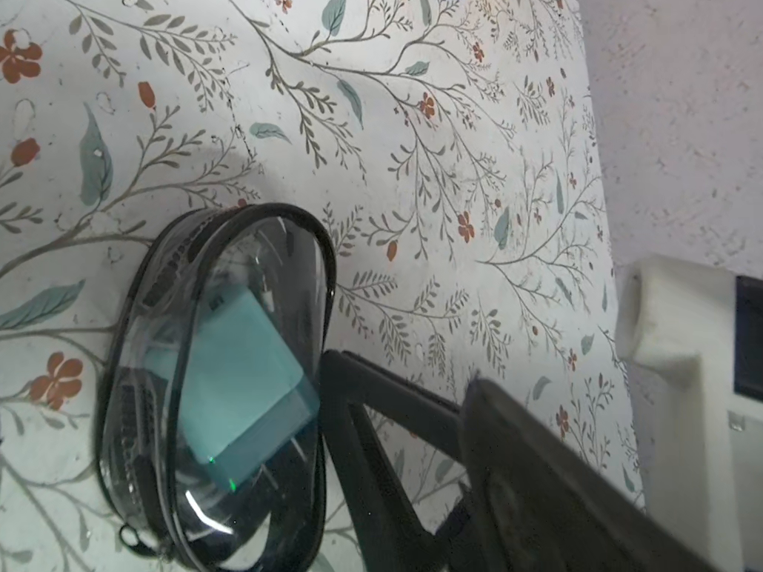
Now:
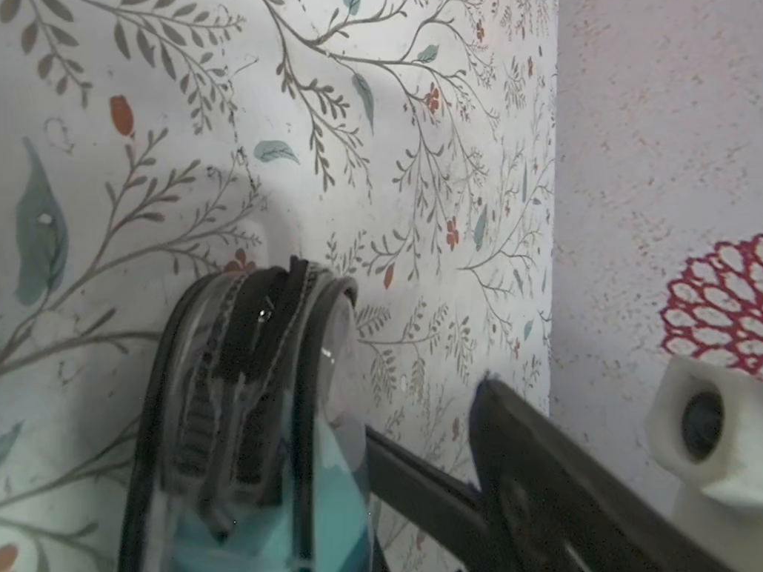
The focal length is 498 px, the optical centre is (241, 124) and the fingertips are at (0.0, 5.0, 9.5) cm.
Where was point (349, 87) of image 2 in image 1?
[334, 89]
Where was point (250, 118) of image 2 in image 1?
[245, 105]
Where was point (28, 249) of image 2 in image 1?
[87, 170]
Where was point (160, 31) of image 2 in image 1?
[172, 42]
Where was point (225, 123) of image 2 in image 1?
[224, 106]
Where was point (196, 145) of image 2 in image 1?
[202, 119]
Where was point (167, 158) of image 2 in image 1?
[180, 126]
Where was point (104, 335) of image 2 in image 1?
[138, 237]
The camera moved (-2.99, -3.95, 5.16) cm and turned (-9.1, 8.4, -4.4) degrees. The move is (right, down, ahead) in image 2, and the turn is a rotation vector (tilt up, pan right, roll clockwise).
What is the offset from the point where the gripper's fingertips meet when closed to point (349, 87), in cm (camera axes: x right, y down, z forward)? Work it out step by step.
Match in image 1: (334, 89)
Lens distortion: small
With the camera's turn undone = (334, 89) rotated by (9.1, -8.4, 4.4) degrees = (267, 14)
Parallax in x = 267 - 349 = -82 px
Pixels from centre = 267 - 241 = 26 px
Depth = (focal length × move right - pixels from centre × move ahead) / parallax = (498 × (-2.99) - 26 × 5.16) / (-82) = (-1489.02 - 134.16) / (-82) = -1623.18 / (-82) = 19.8 cm
Right of the camera = (x - centre x) × depth / focal length = (349 - 241) × 19.8 / 498 = 4.3 cm
Down from the camera = (y - centre y) × depth / focal length = (87 - 124) × 19.8 / 498 = -1.5 cm
Offset = (right, down, depth) - fingertips = (4.3, -1.5, 19.8) - (0.0, 5.0, 9.5) = (4.3, -6.5, 10.3) cm
Is that point where the fingertips would close? no
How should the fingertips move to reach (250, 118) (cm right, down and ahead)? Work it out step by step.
Match in image 1: (245, 105)
Lens distortion: small
With the camera's turn undone = (245, 105) rotated by (9.1, -8.4, 4.4) degrees = (175, 22)
Parallax in y = 22 - 118 = -96 px
Pixels from centre = 22 - 124 = -102 px
Depth = (focal length × move down - pixels from centre × move ahead) / parallax = (498 × (-3.95) - (-102) × 5.16) / (-96) = (-1967.1 - (-526.32)) / (-96) = -1440.78 / (-96) = 15.0 cm
Right of the camera = (x - centre x) × depth / focal length = (250 - 241) × 15.0 / 498 = 0.3 cm
Down from the camera = (y - centre y) × depth / focal length = (118 - 124) × 15.0 / 498 = -0.2 cm
Offset = (right, down, depth) - fingertips = (0.3, -0.2, 15.0) - (0.0, 5.0, 9.5) = (0.3, -5.2, 5.5) cm
Is that point where the fingertips would close? no
